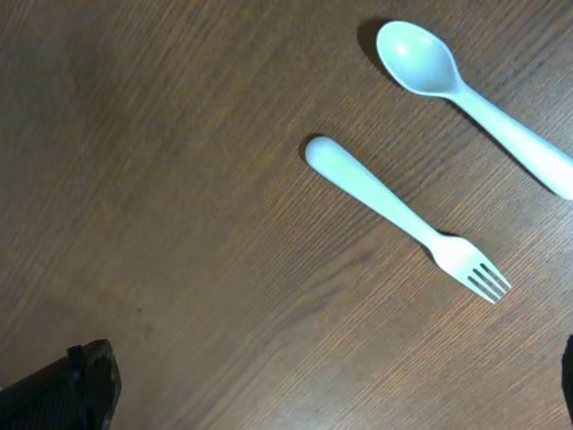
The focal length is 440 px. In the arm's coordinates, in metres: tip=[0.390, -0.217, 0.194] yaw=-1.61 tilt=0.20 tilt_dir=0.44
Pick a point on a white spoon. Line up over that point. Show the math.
White spoon: at (415, 54)
Spot straight below the gripper: (359, 184)
Offset right in the image ~ 0.031 m
Offset up in the image ~ 0.079 m
Image right, in the arm's axes = (cos(yaw), sin(yaw)) = (cos(-1.61), sin(-1.61)) = (-0.039, -0.999)
Image up, in the arm's axes = (-sin(yaw), cos(yaw)) = (0.999, -0.039)
Move = offset right * image right + offset up * image up = 0.031 * (-0.039, -0.999) + 0.079 * (0.999, -0.039) = (0.078, -0.034) m
Target = tip + move = (0.390, -0.217) + (0.078, -0.034) = (0.468, -0.251) m
Distance to move = sqrt(0.078**2 + (-0.034)**2) = 0.085 m
Lined up to begin with (within 0.02 m)? 0.085 >= 0.02, so no
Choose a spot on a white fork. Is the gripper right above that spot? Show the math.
White fork: at (457, 254)
Spot straight below the gripper: (359, 184)
Offset right in the image ~ 0.066 m
Offset up in the image ~ -0.047 m
Image right, in the arm's axes = (cos(yaw), sin(yaw)) = (cos(-1.61), sin(-1.61)) = (-0.039, -0.999)
Image up, in the arm's axes = (-sin(yaw), cos(yaw)) = (0.999, -0.039)
Move = offset right * image right + offset up * image up = 0.066 * (-0.039, -0.999) + (-0.047) * (0.999, -0.039) = (-0.050, -0.064) m
Target = tip + move = (0.390, -0.217) + (-0.050, -0.064) = (0.340, -0.281) m
Distance to move = sqrt((-0.050)**2 + (-0.064)**2) = 0.081 m
Lined up (within 0.02 m)? 0.081 >= 0.02, so no
